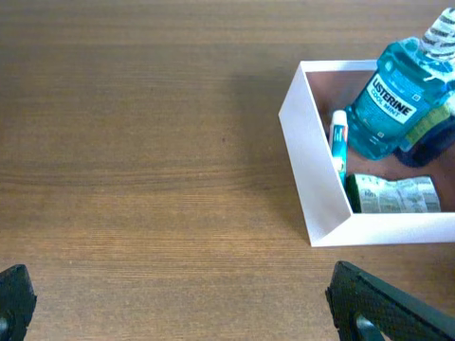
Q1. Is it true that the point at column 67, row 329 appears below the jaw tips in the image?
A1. Yes.

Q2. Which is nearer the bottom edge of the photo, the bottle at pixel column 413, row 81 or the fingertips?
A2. The fingertips.

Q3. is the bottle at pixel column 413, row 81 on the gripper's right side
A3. Yes.

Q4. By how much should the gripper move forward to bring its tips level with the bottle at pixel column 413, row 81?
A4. ~0.234 meters.

